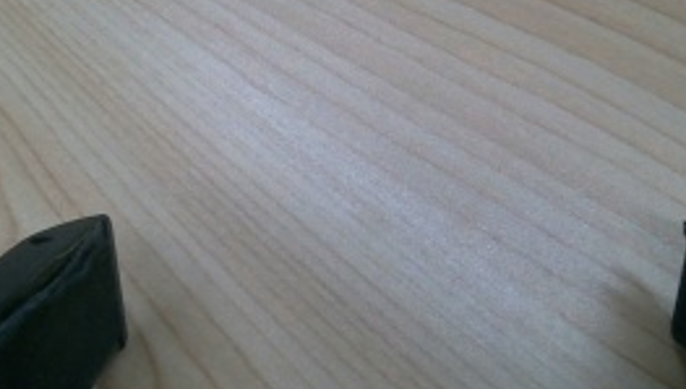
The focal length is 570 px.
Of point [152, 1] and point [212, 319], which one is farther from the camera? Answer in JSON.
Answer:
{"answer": "point [152, 1]"}
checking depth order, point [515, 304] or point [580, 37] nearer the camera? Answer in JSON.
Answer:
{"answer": "point [515, 304]"}
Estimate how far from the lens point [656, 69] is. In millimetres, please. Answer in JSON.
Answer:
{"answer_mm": 123}
